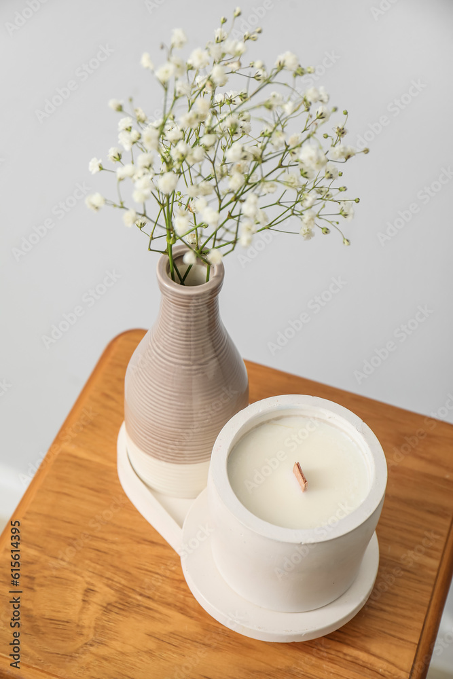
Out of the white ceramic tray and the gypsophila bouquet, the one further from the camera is the white ceramic tray.
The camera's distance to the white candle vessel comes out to 0.61m.
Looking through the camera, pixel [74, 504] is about 0.73m away.
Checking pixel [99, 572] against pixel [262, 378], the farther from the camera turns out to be pixel [262, 378].
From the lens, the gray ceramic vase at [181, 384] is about 0.65m away.
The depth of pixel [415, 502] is 0.74m.
